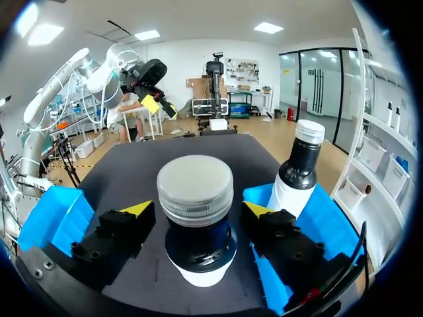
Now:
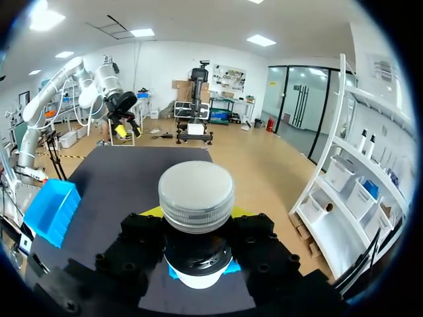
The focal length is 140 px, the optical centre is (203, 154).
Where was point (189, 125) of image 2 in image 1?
[211, 121]
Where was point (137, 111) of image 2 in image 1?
[154, 113]
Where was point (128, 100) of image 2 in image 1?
[155, 68]
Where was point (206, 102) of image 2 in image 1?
[224, 97]
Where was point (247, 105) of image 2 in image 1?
[265, 96]
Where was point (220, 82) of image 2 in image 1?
[234, 76]
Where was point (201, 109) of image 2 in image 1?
[221, 105]
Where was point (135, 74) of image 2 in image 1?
hidden
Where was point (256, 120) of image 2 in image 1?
[276, 110]
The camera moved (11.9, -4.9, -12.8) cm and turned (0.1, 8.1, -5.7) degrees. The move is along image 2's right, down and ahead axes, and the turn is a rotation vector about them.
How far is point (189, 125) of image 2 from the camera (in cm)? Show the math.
Match in image 1: (211, 121)
Lens distortion: small
With the camera's turn undone = (211, 121) rotated by (-0.1, -8.1, 5.7) degrees = (194, 121)
Disparity in x = 194 - 189 = 5 px, too small to triangulate
Depth by eye ≈ 256.0 cm
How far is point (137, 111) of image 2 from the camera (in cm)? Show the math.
Match in image 1: (154, 113)
Lens distortion: too large to triangulate
Depth by eye ≈ 266.9 cm
